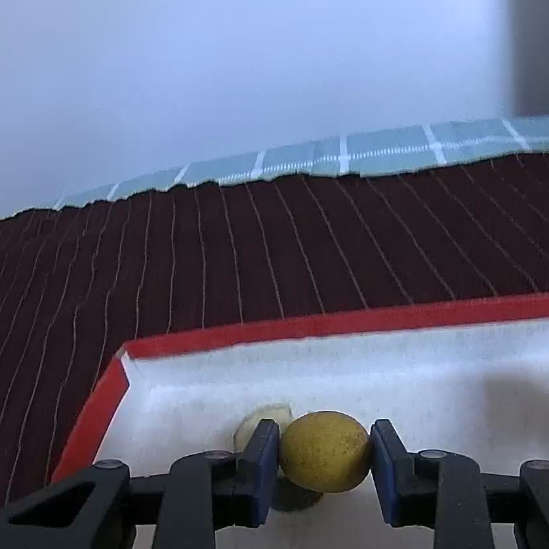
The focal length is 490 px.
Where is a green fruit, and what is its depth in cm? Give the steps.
Location: (326, 450)
Edges: (325, 411), (325, 492)
Span in the image = 492 - 411 = 81 px
Real span: about 2.4 cm
Depth = focal length * real span / span in the image = 490 * 2.4 / 81 = 14.5 cm
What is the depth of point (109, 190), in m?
0.537
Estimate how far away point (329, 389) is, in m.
0.242
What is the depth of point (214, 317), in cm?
30.8
